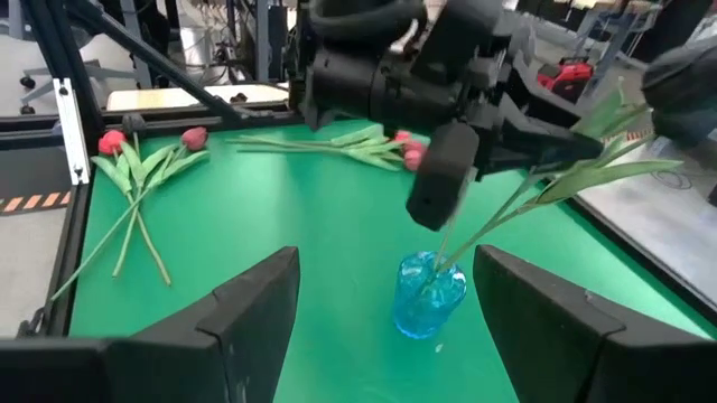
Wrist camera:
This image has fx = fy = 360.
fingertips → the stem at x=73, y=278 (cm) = 43.0
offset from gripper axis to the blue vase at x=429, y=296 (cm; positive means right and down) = [5.8, 15.3]
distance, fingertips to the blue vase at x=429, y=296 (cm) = 25.6
